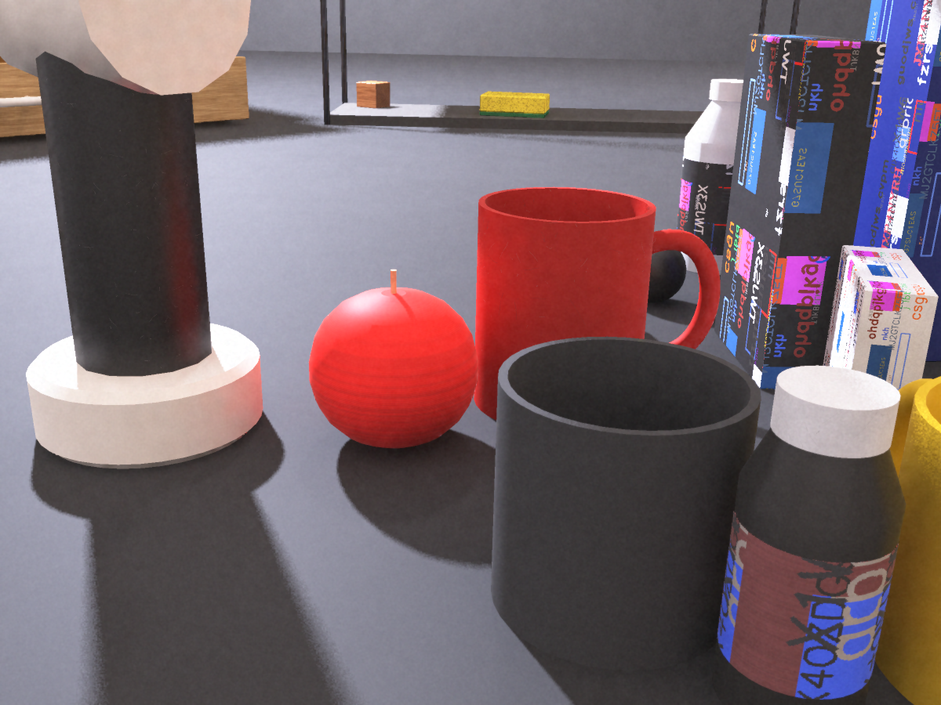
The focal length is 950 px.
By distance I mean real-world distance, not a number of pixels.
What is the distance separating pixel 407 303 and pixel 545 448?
0.15 meters

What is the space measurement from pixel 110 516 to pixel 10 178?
2.524 ft

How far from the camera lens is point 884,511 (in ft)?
0.78

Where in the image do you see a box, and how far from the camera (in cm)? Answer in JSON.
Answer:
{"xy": [793, 195], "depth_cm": 46.0}

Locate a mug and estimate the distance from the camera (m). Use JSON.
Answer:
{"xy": [572, 273], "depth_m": 0.413}

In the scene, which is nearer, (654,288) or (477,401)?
(477,401)

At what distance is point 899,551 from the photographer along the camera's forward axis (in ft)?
0.91

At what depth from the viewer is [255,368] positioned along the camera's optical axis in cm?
42.9

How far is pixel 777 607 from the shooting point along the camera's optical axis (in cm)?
24.8

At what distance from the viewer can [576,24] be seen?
3.32 m

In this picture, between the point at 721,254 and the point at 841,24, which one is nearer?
the point at 721,254

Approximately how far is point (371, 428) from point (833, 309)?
0.23m

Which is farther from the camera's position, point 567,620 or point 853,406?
point 567,620

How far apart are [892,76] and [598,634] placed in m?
0.38

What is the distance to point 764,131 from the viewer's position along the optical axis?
0.49m

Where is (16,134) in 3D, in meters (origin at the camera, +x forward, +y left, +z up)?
(1.229, 0.588, 0.283)

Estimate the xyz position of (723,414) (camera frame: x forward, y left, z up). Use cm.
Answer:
(31.3, -8.4, -2.1)

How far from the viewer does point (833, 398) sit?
0.24m

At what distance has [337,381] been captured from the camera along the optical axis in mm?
390
